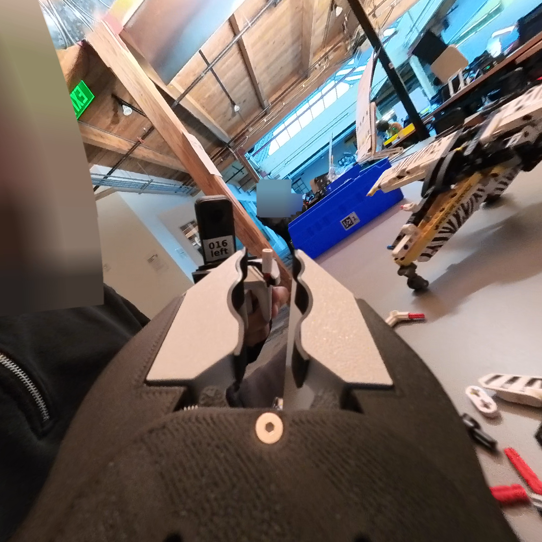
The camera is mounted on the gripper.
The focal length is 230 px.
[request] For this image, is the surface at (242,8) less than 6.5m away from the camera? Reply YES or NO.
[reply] YES.
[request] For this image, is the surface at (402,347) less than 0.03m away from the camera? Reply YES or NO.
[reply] NO.
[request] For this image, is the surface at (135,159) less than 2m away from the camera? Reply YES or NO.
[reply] NO.
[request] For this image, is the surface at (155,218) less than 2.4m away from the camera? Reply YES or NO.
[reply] NO.
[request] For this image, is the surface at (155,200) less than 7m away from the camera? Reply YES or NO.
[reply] YES.
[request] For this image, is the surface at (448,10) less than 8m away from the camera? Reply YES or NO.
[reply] YES.
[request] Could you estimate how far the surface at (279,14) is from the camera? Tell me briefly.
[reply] Roughly 3.61m.
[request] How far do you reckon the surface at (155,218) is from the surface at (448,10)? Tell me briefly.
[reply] 7.31m or so.
